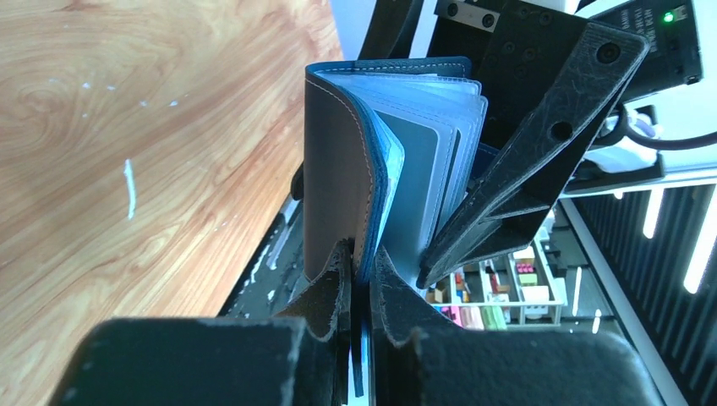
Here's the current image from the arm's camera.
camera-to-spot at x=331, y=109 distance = 12 cm
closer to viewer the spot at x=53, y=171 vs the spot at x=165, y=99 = the spot at x=53, y=171
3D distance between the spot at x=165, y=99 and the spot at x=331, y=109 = 17 cm
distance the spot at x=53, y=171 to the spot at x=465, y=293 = 464 cm
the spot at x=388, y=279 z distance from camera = 10 cm
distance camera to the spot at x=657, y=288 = 368 cm
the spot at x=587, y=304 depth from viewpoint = 417 cm
